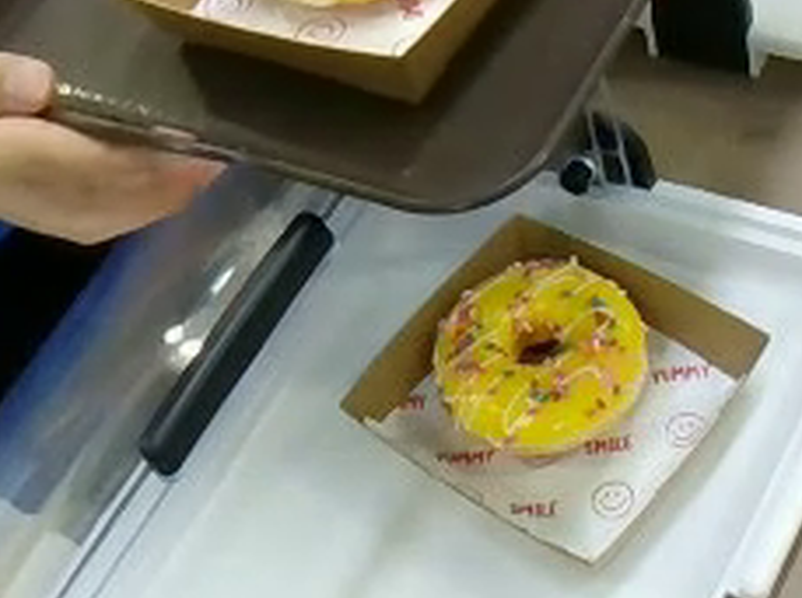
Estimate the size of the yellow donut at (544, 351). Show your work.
Real size ≈ 9.1 cm
Edge pixels: (446, 404), (634, 310)
Size in pixels = √((634 - 446)² + (404 - 310)²) = 210 px
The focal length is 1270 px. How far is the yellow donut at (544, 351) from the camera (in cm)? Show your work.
Distance = focal length × real size / size in pixels = 1270 × 9.1 / 210 = 55.0 cm
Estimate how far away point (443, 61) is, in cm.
40.7
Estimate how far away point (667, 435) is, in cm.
52.3
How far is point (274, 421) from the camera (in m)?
0.596
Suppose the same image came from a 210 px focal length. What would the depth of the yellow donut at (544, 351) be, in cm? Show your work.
Distance = focal length × real size / size in pixels = 210 × 9.1 / 210 = 9.1 cm
